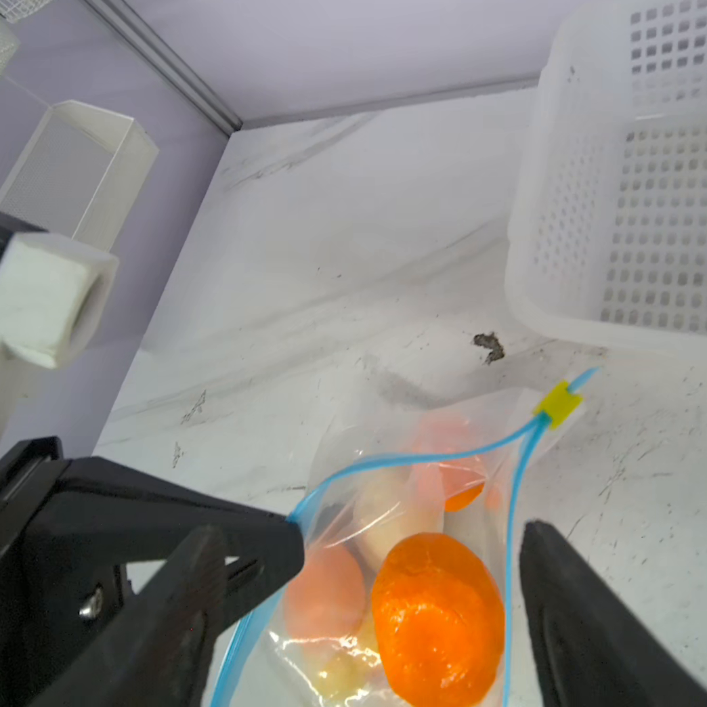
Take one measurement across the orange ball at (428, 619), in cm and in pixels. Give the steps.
True span ≈ 5.4 cm
Endpoints: (374, 619), (504, 619)
Span in the image = 504 − 374 = 130 px
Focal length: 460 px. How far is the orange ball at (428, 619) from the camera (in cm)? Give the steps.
Depth = focal length × true span ÷ span in the image = 460 × 5.4 ÷ 130 = 19.1 cm
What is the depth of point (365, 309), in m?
0.492
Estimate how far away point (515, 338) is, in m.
0.396
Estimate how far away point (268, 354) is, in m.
0.541
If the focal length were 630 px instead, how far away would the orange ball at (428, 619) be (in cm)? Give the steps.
Depth = focal length × true span ÷ span in the image = 630 × 5.4 ÷ 130 = 26.2 cm
